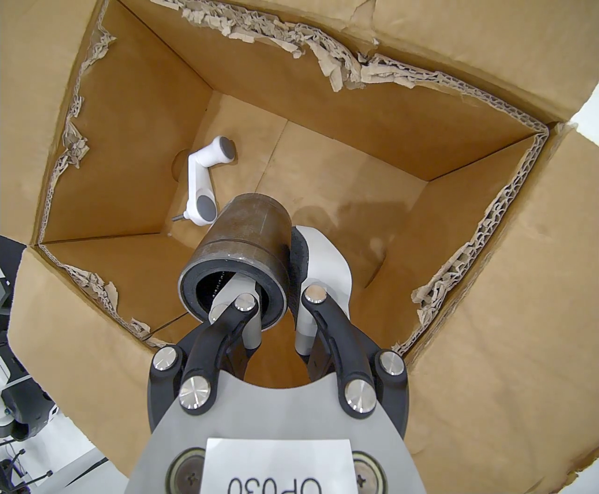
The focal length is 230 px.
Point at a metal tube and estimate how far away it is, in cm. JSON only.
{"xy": [242, 234], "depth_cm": 10.6}
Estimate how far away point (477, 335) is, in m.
0.10
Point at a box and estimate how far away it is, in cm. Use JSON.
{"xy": [421, 139], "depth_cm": 15.7}
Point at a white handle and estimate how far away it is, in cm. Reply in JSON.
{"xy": [200, 181], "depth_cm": 28.5}
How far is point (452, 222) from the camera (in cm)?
14.3
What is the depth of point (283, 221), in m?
0.13
